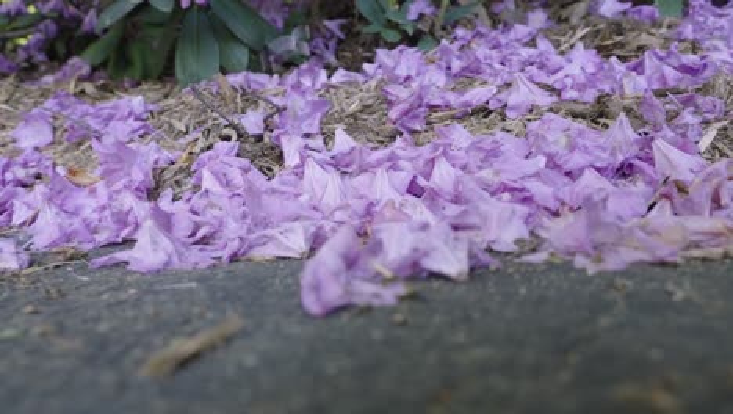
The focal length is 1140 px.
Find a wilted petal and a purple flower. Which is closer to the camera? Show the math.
Wilted petal: pixel (675, 162), depth ≈ 77.1 cm
Purple flower: pixel (525, 96), depth ≈ 92.3 cm
Depths: 77.1 < 92.3
Closer: wilted petal
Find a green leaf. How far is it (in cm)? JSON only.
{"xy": [196, 49], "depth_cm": 112.7}
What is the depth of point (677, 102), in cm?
88.8
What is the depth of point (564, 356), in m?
0.55
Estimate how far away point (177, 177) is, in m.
0.91
